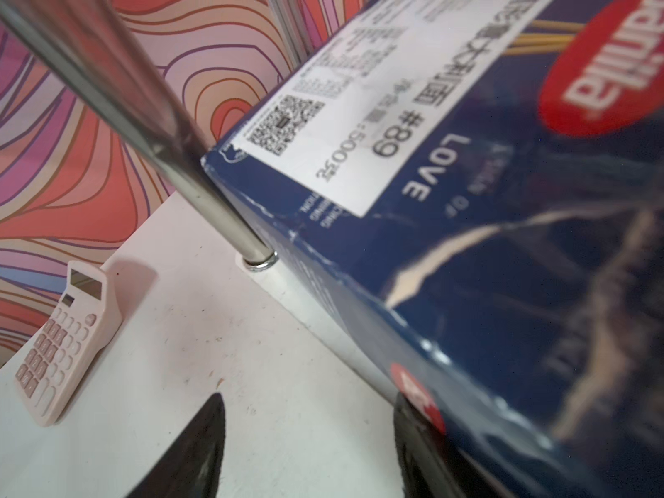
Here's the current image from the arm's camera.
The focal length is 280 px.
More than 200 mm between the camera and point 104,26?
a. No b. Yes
a. No
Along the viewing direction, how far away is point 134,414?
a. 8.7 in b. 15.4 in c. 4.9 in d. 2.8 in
a. 8.7 in
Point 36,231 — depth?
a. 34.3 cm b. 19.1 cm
a. 34.3 cm
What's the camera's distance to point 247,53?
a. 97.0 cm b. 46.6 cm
b. 46.6 cm
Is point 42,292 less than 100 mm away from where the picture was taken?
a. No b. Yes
a. No
